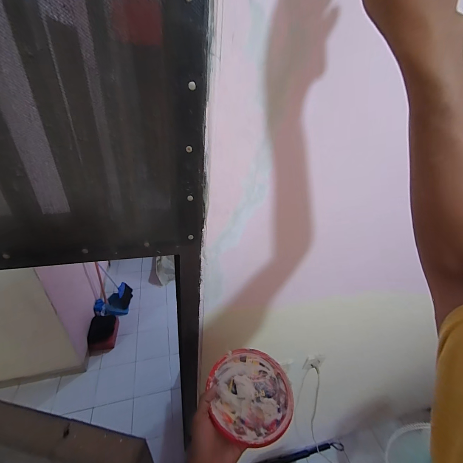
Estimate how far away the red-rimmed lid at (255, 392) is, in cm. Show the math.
Opposite edges: (249, 348), (249, 448)
True span: about 18.7 cm
Span in pixels = 448 - 348 = 100 px
Focal length: about 240 px
Depth = focal length * true span / span in pixels = 240 * 18.7 / 100 = 44.9 cm
